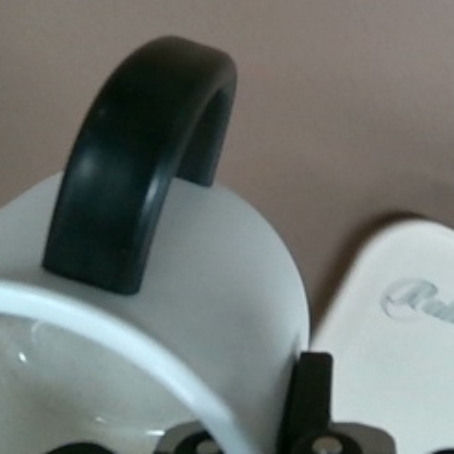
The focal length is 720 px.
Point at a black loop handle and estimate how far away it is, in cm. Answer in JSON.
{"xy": [155, 122], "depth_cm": 11.5}
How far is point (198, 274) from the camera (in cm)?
13.5
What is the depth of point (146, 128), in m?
0.114
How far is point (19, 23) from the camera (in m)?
0.327
